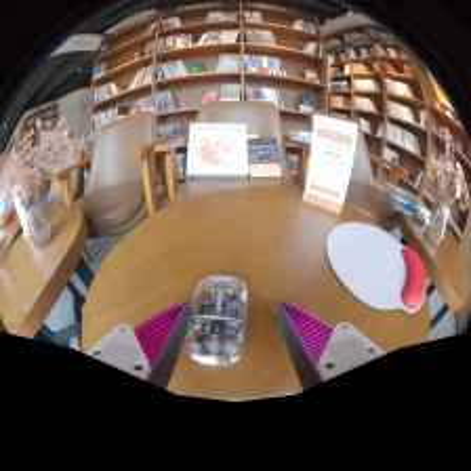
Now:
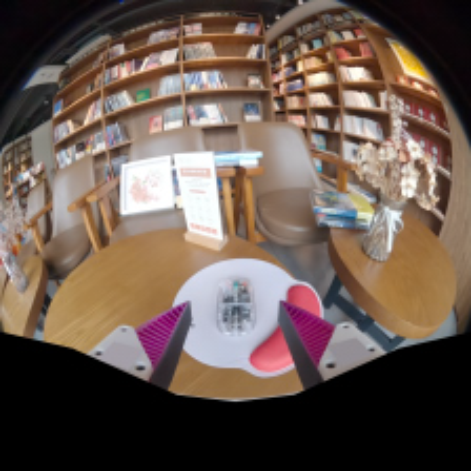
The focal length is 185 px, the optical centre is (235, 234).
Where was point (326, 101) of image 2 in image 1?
[371, 107]
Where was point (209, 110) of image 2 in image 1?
[267, 93]
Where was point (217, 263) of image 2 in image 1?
[345, 223]
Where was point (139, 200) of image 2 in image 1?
[208, 163]
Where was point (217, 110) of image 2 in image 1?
[275, 95]
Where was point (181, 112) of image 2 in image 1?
[239, 90]
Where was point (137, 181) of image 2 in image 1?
[207, 144]
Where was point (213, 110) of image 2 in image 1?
[271, 94]
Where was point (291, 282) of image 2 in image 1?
[401, 247]
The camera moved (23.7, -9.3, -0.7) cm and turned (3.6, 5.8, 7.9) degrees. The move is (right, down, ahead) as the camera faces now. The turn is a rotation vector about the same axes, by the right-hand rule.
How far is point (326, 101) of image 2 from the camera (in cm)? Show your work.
Match in image 1: (371, 107)
Lens distortion: too large to triangulate
Estimated depth ≈ 182.4 cm
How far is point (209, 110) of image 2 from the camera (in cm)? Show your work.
Match in image 1: (267, 93)
Lens distortion: too large to triangulate
Estimated depth ≈ 148.6 cm
